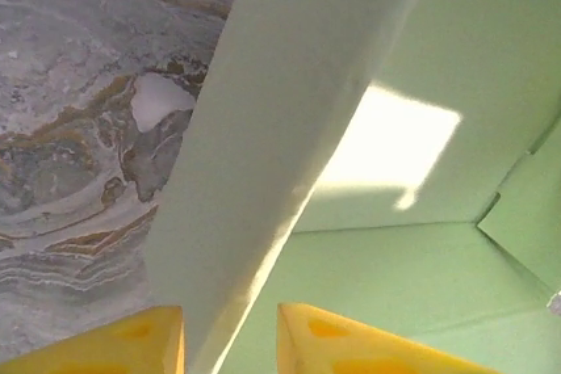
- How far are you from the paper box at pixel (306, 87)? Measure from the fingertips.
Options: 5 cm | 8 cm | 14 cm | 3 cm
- 5 cm
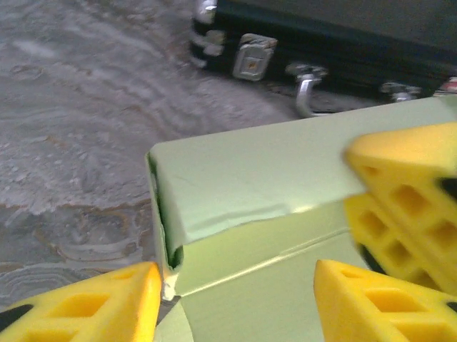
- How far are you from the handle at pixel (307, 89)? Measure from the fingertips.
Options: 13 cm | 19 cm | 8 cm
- 19 cm
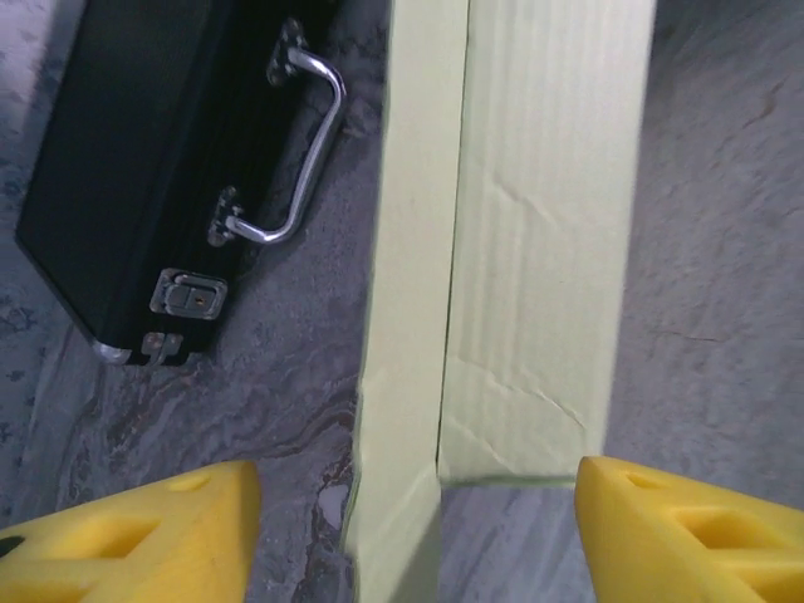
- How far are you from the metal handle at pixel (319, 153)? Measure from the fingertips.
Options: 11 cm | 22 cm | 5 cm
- 22 cm
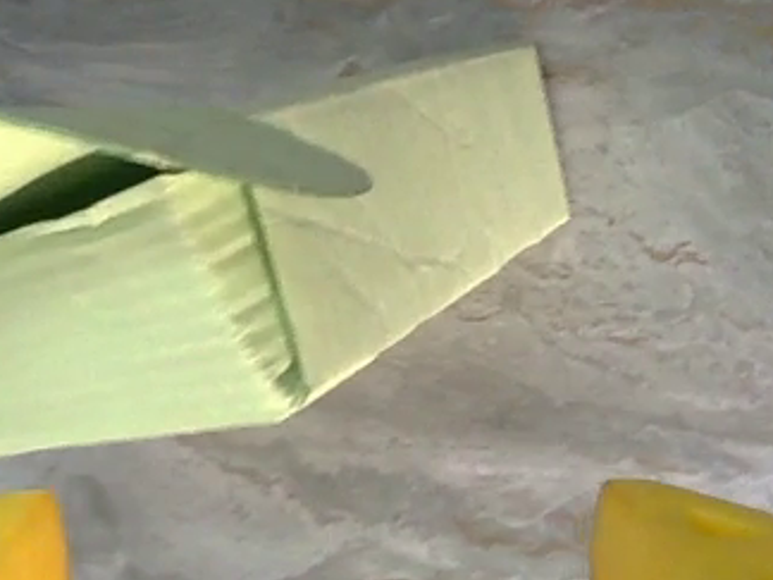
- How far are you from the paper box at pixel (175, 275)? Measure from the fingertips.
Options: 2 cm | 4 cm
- 4 cm
